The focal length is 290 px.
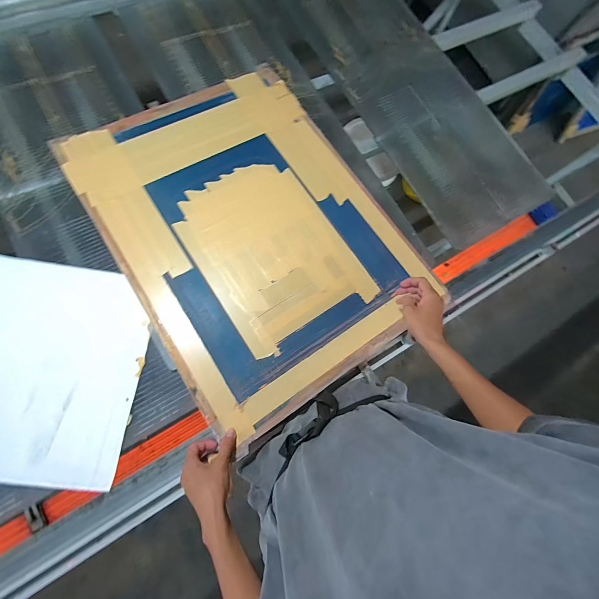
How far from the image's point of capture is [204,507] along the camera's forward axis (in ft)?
1.433

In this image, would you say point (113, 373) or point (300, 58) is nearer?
point (113, 373)

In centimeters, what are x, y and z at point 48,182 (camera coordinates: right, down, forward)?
(-61.5, -28.6, 71.9)

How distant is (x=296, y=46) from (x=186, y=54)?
32.9 cm

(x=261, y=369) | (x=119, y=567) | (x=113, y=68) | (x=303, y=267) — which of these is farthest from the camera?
(x=119, y=567)

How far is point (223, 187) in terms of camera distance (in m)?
0.696

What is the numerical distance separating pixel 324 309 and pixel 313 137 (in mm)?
460

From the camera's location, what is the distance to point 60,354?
0.586m

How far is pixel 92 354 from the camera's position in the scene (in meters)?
0.597

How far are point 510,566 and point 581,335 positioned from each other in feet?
6.702

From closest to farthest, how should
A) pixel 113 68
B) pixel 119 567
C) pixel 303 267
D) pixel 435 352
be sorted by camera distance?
pixel 435 352 → pixel 303 267 → pixel 113 68 → pixel 119 567

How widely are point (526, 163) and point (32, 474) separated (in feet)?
4.615

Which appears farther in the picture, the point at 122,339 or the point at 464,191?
the point at 464,191

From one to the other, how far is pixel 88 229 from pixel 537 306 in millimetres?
2046

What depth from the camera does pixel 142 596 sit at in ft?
3.799

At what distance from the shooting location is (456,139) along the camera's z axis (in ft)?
2.826

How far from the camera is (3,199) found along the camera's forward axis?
68.4 cm

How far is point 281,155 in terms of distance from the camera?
2.430 feet

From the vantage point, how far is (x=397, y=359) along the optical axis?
1.406m

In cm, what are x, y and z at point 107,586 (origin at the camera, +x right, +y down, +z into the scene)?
(-71.0, 105.9, 108.5)

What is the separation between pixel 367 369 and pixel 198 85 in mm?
900

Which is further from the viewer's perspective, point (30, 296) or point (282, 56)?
point (282, 56)

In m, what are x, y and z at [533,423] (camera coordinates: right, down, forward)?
(0.283, 0.151, 0.355)
